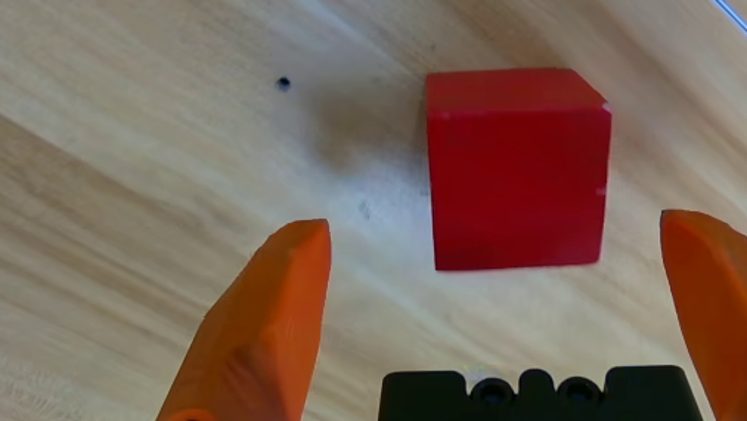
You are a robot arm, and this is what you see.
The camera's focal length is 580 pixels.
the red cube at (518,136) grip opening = 3.9cm
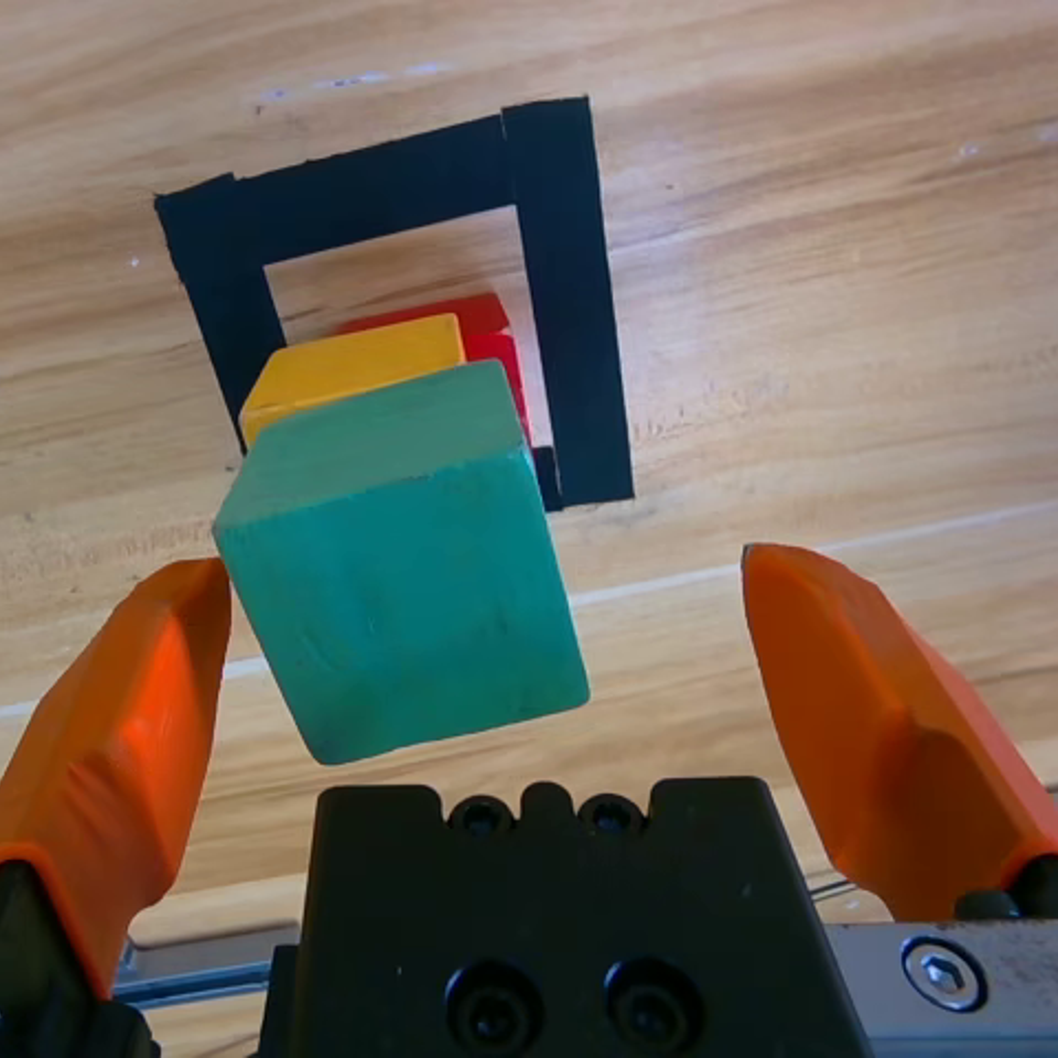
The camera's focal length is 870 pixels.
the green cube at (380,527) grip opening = 3.9cm
